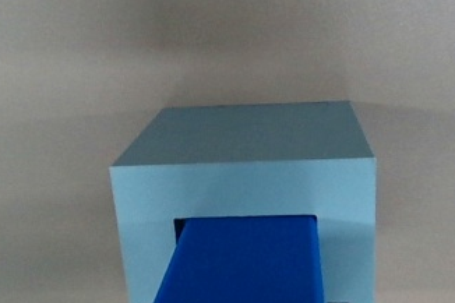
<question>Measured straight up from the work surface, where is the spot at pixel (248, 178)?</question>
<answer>about 81 mm</answer>
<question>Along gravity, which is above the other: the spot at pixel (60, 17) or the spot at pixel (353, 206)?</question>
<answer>the spot at pixel (353, 206)</answer>
